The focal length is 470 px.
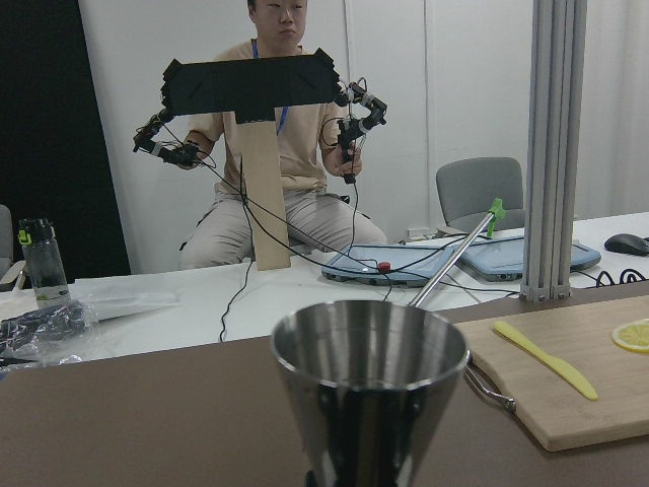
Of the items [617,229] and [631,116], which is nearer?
[617,229]

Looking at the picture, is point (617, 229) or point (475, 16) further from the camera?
point (475, 16)

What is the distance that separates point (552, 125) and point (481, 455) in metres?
0.446

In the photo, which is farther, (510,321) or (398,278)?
(398,278)

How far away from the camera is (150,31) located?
2.252 meters

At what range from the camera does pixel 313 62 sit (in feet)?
3.830

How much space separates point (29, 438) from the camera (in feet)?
1.664

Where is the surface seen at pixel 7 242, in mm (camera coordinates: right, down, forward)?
(-1450, -15, 2146)

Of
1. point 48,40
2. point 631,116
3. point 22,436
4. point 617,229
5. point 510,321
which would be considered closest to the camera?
point 22,436

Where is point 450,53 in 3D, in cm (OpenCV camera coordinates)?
(67.5, -103.6, 253.0)

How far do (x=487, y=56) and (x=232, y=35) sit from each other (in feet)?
4.466

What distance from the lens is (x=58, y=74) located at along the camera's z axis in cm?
213.3

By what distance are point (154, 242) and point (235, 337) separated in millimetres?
1757

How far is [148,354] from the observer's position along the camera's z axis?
665 mm

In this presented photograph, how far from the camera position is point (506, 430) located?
0.460m

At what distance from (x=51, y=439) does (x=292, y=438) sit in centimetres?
26.2

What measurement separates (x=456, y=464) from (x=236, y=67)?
1.012m

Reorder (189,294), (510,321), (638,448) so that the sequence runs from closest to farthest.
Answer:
(638,448) < (510,321) < (189,294)

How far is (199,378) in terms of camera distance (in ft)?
1.949

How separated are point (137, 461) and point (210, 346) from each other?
224 millimetres

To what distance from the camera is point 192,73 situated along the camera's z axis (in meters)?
1.138

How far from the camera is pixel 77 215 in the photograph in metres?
2.297

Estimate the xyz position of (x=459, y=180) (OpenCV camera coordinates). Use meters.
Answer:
(0.597, -0.293, 2.088)
